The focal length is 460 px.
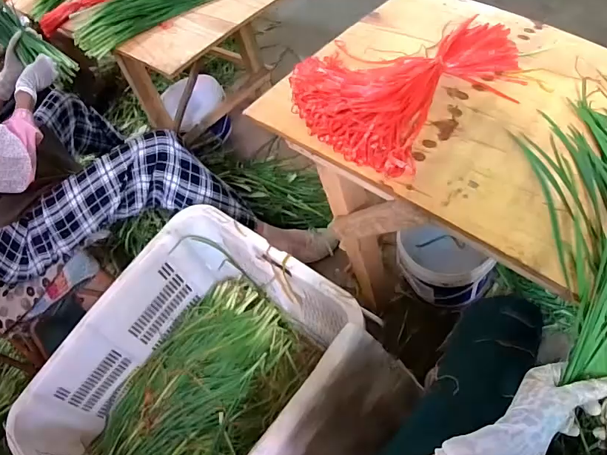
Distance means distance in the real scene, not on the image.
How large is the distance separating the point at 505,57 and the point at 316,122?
1.058 feet

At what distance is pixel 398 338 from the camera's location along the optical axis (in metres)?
1.102

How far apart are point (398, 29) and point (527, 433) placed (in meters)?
0.669

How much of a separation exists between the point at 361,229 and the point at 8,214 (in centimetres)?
73.4

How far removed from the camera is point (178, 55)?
33.79 inches

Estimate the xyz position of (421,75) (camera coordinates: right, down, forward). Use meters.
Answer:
(0.157, -0.207, 0.580)

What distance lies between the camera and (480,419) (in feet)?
1.507

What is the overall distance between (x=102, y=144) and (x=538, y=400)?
4.844 feet

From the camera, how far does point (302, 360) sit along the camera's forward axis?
1044 millimetres

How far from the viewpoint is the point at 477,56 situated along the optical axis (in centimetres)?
61.2

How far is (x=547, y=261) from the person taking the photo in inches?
16.95

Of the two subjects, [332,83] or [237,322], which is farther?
[237,322]

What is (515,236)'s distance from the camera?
457 mm

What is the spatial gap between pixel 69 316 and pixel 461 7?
4.788ft

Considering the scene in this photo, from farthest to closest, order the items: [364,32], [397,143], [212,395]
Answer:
[212,395] → [364,32] → [397,143]

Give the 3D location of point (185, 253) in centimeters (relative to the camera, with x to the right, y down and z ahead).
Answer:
(-26.2, 5.8, 98.9)

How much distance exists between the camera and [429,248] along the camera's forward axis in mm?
1172

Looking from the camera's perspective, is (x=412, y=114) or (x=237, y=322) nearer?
(x=412, y=114)

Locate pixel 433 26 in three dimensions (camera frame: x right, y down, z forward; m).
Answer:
(0.219, -0.352, 0.716)

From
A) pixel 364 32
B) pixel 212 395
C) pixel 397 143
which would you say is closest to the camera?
pixel 397 143

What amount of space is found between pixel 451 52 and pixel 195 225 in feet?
2.034

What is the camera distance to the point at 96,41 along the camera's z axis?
3.066 feet
